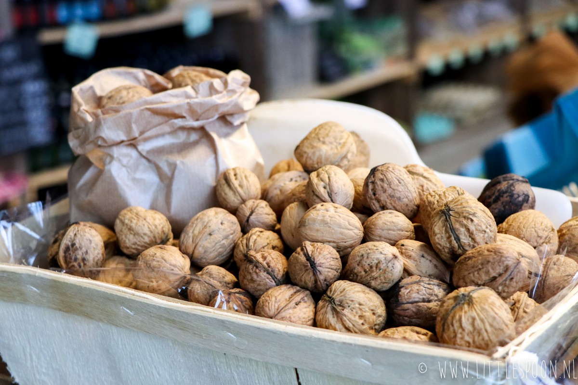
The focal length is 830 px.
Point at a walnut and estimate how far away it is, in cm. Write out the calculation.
Pixel: (474, 318)
Edge pixels: (436, 319), (513, 318)
Apparent size = sqrt((513 - 436)^2 + (319 - 318)^2) = 77 px
True size ≈ 3.6 cm
Depth = focal length * true size / apparent size = 830 * 3.6 / 77 = 38.8 cm
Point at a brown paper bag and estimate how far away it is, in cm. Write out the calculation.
Pixel: (158, 145)
Edge pixels: (70, 171), (254, 107)
Apparent size = sqrt((254 - 70)^2 + (171 - 107)^2) = 195 px
True size ≈ 12.2 cm
Depth = focal length * true size / apparent size = 830 * 12.2 / 195 = 51.9 cm
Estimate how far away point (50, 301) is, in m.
0.441
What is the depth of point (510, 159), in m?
0.670
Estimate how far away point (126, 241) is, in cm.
48.4
